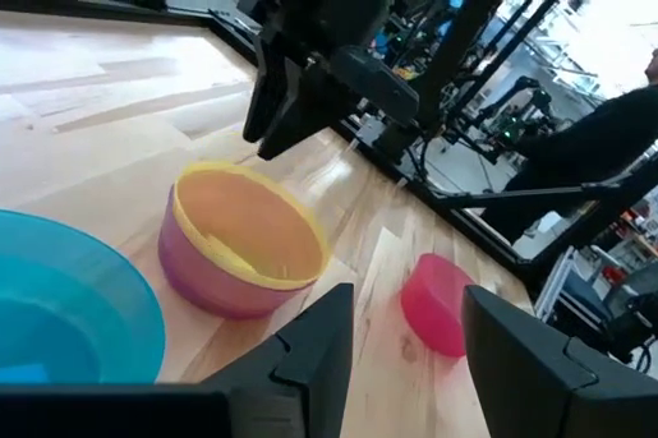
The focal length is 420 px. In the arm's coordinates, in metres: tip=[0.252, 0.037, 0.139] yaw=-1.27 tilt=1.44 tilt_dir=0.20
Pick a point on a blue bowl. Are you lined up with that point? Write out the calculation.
Blue bowl: pixel (65, 324)
Spot straight below the gripper: below the image
Gap right in the image ≈ -0.091 m
Gap up in the image ≈ 0.073 m
Image right, in the arm's axes = (cos(yaw), sin(yaw)) = (cos(-1.27), sin(-1.27)) = (0.296, -0.955)
Image up, in the arm's axes = (-sin(yaw), cos(yaw)) = (0.955, 0.296)
Move = gap right · image right + gap up · image up = -0.091 · (0.296, -0.955) + 0.073 · (0.955, 0.296) = (0.043, 0.109) m
New position = tip + move = (0.252, 0.037) + (0.043, 0.109) = (0.295, 0.146) m
Distance to move = √(0.043² + 0.109²) = 0.117 m
Lined up (within 0.02 m)? 0.117 ≥ 0.02, so no
